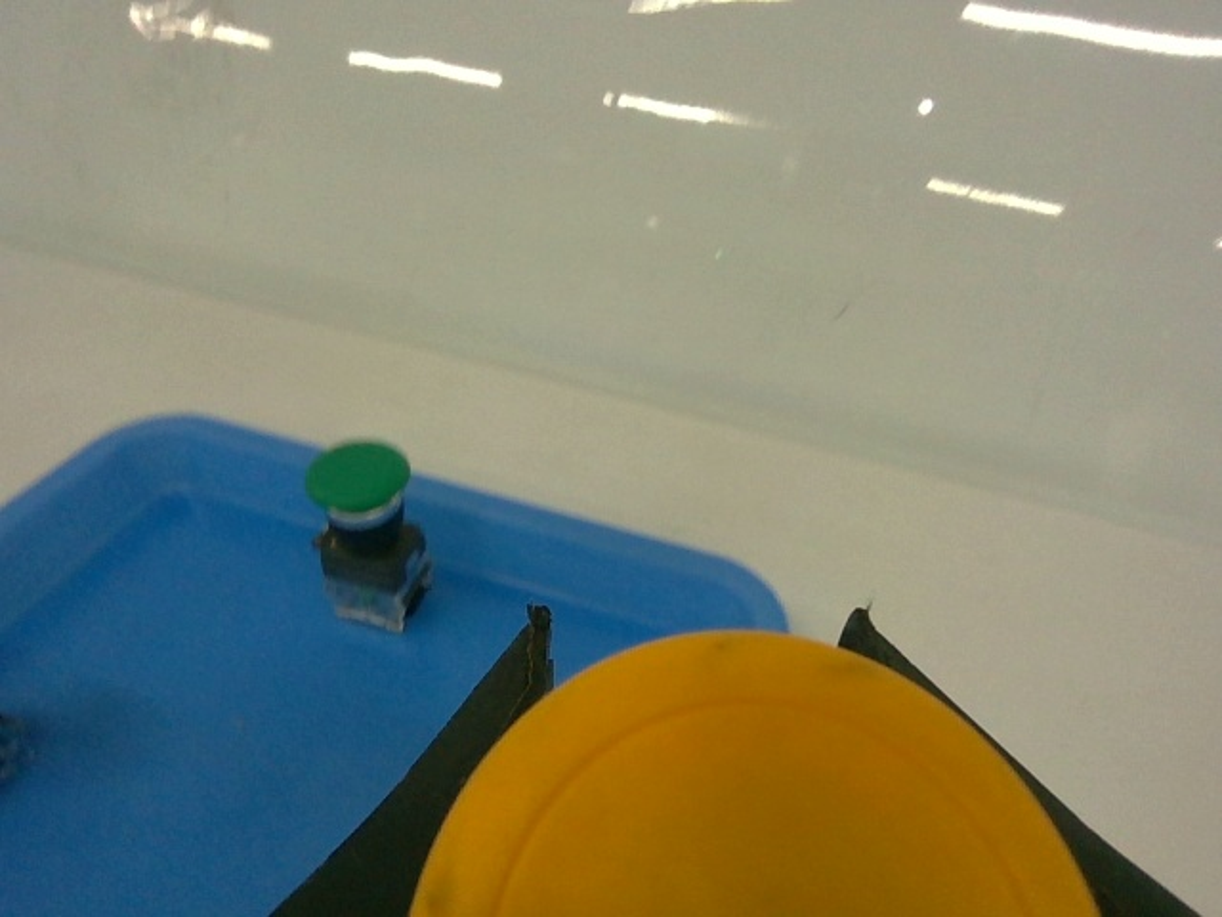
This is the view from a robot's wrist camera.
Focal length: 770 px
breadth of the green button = 1.5 inches.
